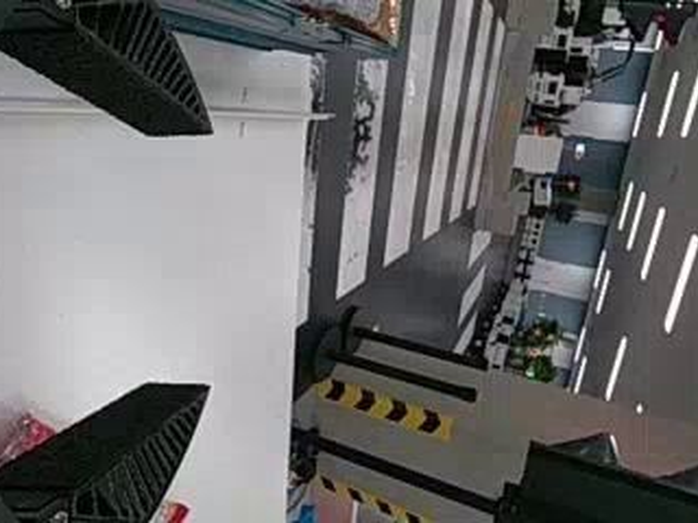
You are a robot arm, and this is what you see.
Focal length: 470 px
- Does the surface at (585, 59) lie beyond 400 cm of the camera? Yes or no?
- Yes.
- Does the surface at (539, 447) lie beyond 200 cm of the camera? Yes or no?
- No.
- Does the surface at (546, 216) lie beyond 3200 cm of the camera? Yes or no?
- No.
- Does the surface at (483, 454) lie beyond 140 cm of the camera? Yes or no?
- Yes.
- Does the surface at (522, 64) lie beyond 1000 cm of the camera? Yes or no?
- No.
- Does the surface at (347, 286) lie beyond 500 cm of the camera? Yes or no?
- No.
